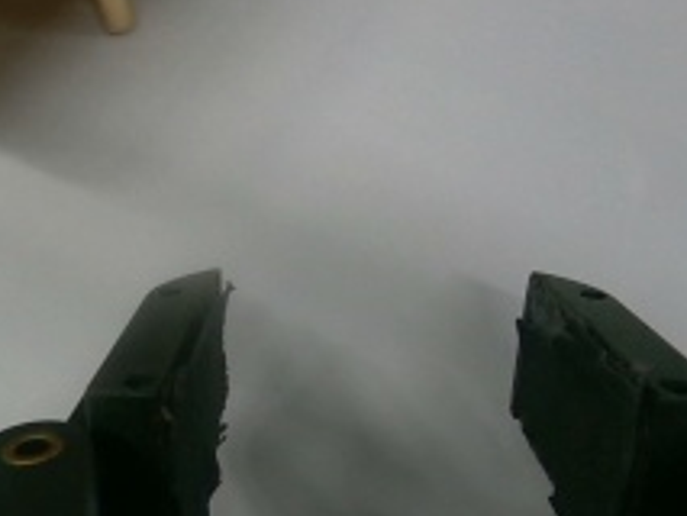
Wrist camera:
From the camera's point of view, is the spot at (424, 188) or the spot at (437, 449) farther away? the spot at (424, 188)
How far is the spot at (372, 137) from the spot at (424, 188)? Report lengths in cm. 1.9 cm
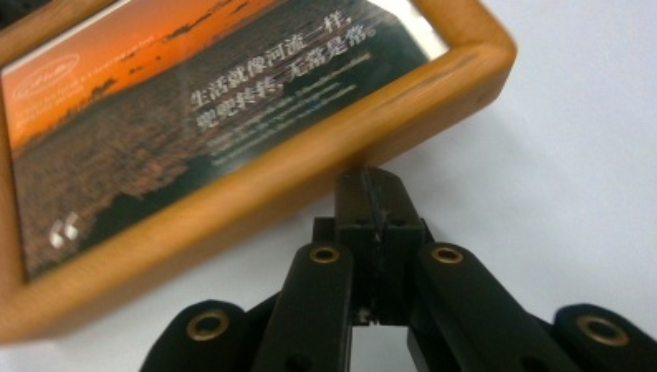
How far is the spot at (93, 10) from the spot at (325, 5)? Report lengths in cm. 8.4 cm
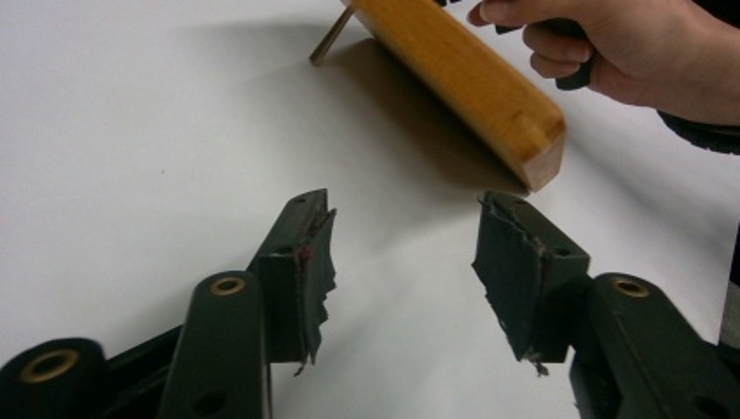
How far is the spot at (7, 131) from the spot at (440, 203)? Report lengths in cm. 19.6 cm
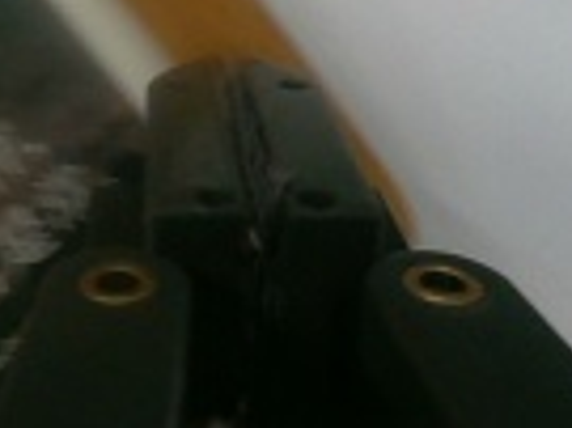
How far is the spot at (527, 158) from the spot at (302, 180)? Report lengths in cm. 7.7 cm
